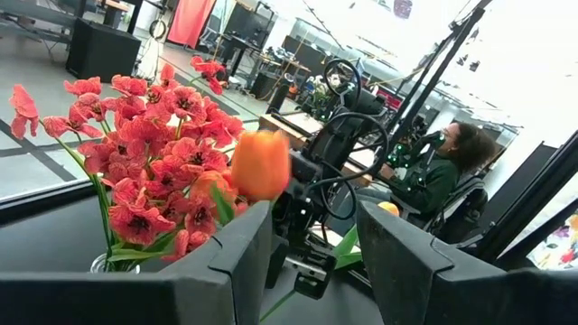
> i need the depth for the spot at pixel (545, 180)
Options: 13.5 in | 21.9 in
21.9 in
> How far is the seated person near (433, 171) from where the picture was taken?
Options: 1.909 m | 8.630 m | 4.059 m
1.909 m
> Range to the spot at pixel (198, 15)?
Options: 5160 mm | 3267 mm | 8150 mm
5160 mm
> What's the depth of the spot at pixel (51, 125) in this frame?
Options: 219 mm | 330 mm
219 mm
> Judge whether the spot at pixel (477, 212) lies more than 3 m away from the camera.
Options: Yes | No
No
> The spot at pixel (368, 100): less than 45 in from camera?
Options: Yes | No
Yes
